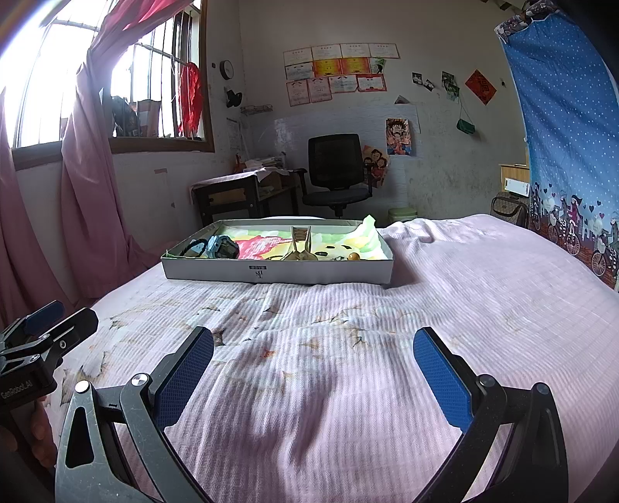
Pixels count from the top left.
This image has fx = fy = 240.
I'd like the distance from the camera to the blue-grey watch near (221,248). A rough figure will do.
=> Approx. 335 millimetres
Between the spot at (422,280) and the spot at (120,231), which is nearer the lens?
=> The spot at (422,280)
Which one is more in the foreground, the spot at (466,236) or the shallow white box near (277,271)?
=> The shallow white box near (277,271)
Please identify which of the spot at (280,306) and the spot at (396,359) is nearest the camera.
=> The spot at (396,359)
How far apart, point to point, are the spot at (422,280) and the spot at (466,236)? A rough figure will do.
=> Approx. 284 millimetres
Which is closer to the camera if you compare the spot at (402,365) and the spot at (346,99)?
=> The spot at (402,365)
